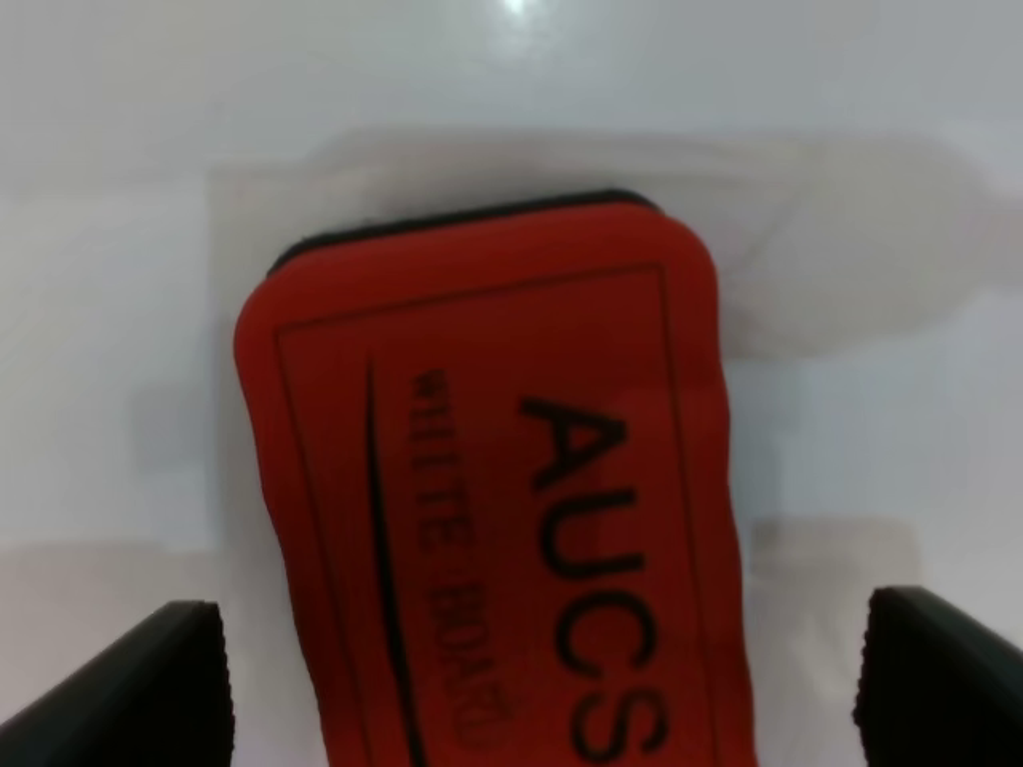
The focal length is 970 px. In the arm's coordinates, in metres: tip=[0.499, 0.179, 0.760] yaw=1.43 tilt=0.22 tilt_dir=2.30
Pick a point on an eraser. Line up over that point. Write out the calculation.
Eraser: at (496, 497)
Going straight down, the gripper lands at: (547, 625)
Error right in the image ≈ -0.008 m
Error up in the image ≈ 0.020 m
Image right, in the arm's axes = (cos(yaw), sin(yaw)) = (cos(1.43), sin(1.43)) = (0.140, 0.990)
Image up, in the arm's axes = (-sin(yaw), cos(yaw)) = (-0.990, 0.140)
Move = error right × image right + error up × image up = -0.008 × (0.140, 0.990) + 0.020 × (-0.990, 0.140) = (-0.021, -0.005) m
Target = tip + move = (0.499, 0.179) + (-0.021, -0.005) = (0.478, 0.174) m
Distance to move = √((-0.021)² + (-0.005)²) = 0.022 m
Lined up before the move (within 0.02 m)? 0.022 ≥ 0.02, so no
